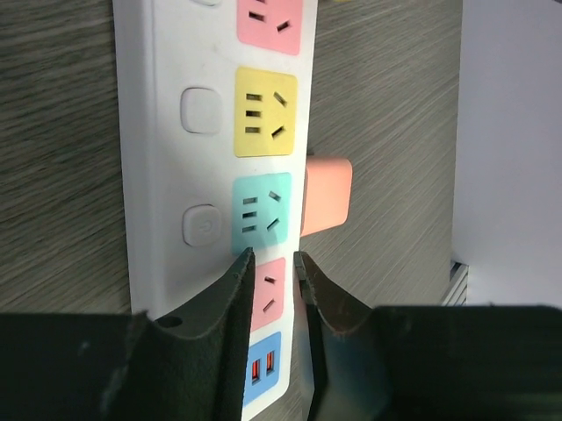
What's the distance from my viewpoint to the orange block at <326, 196>?
18.5cm.
Which one's nearer, the spot at <208, 152> or the spot at <296, 207>?
The spot at <208, 152>.
How far apart, point to point, are the orange block at <326, 196> and the spot at <29, 68>?
13.4cm.
distance camera the spot at <10, 222>
11.2cm.
Given the spot at <399, 264> and the spot at <157, 306>, return the one closer to the camera.
The spot at <157, 306>.
How far apart, point to point, are the spot at <208, 152> and the spot at <10, 222>?
6.9cm.
How far away does the spot at <29, 68> sit from the point where this was shot?
10.7cm.
Please compute the straight-line distance between the spot at <399, 264> and the spot at <350, 35>.
22.7cm.
